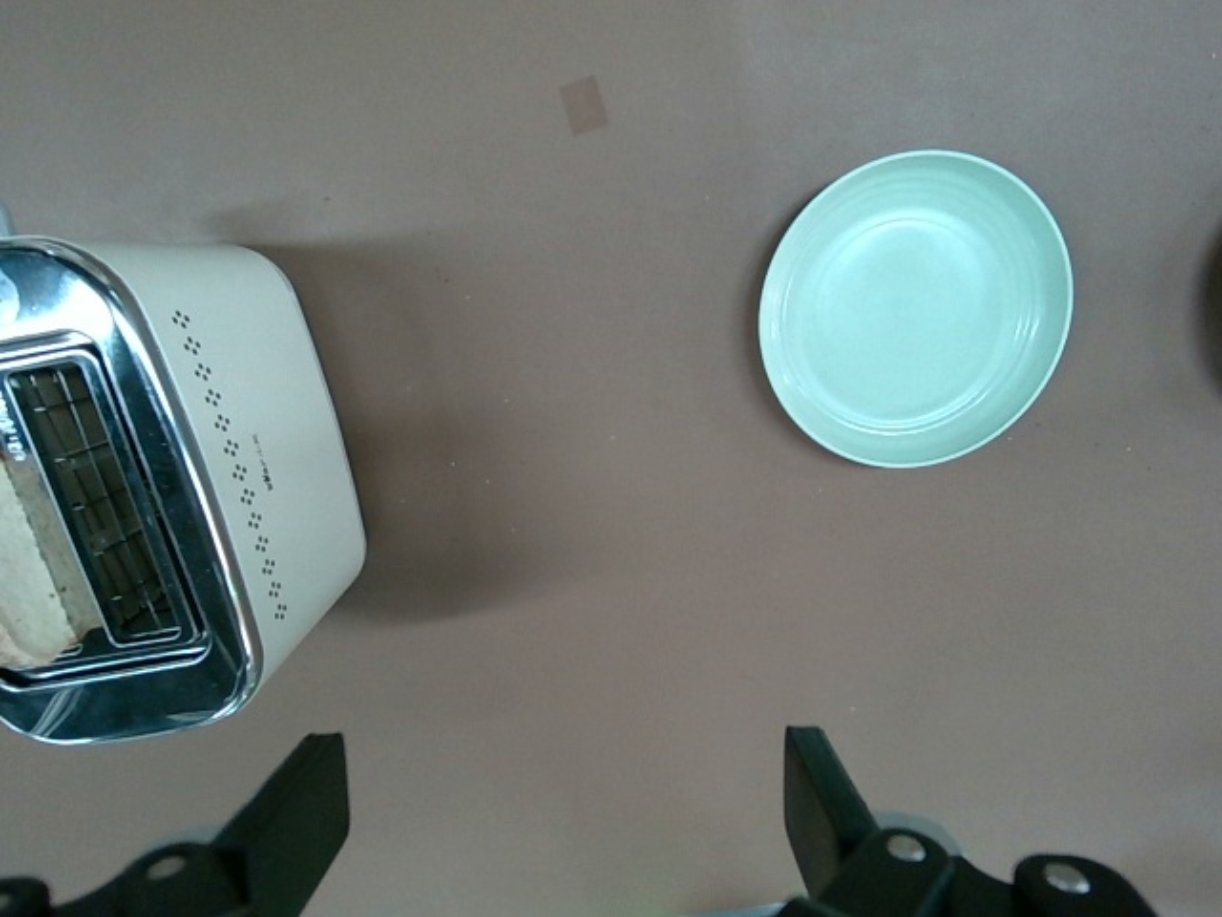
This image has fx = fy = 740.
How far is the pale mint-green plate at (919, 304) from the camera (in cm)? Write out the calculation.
Actual span ≈ 19.9 cm
Opposite edges: (916, 151), (916, 465)
Span in pixels = 465 − 151 = 314 px
Depth = focal length × actual span ÷ span in pixels = 740 × 19.9 ÷ 314 = 46.9 cm
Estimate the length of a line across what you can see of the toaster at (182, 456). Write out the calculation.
Actual span ≈ 25.3 cm
Opposite edges: (182, 247), (182, 728)
Span in pixels = 728 − 247 = 481 px
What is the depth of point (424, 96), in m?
0.461
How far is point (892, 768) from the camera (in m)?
0.588
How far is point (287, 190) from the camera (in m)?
0.477
